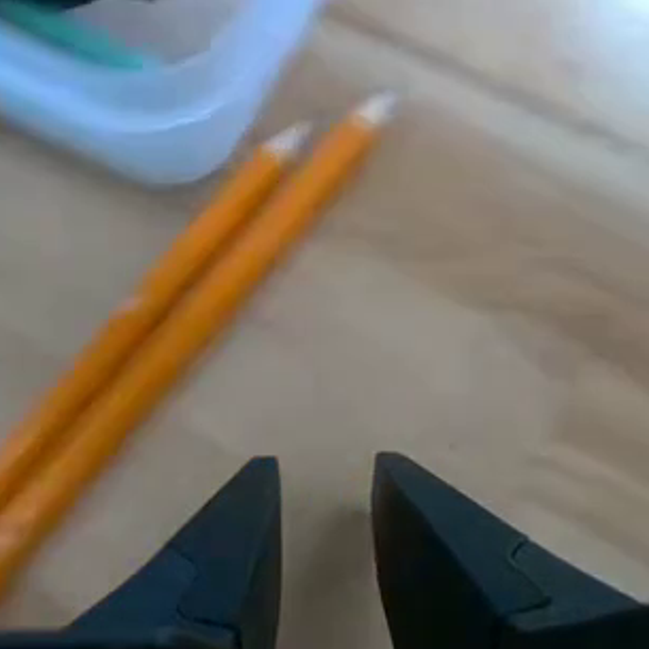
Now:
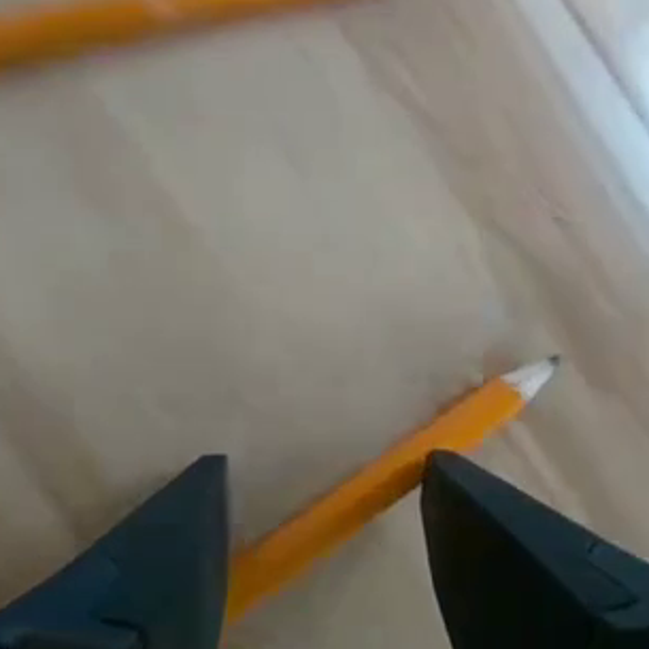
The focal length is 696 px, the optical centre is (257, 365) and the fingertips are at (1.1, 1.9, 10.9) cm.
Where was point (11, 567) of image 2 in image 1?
out of view
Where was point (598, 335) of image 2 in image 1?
[644, 345]
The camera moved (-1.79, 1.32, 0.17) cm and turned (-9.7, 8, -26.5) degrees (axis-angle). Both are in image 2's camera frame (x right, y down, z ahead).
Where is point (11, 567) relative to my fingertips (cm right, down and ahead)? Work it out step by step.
Same point in image 1: out of view, so can't triangulate
Depth ≈ 10.6 cm
Right of the camera = (x - centre x) × depth / focal length = (11 - 257) × 10.6 / 696 = -3.7 cm
Down from the camera = (y - centre y) × depth / focal length = (567 - 365) × 10.6 / 696 = 3.1 cm
From the fingertips = (right, down, depth) - fingertips = (-3.7, 3.1, 10.6) - (1.1, 1.9, 10.9) = (-4.8, 1.2, -0.3) cm
If I closed now, would that point be between the fingertips? maybe
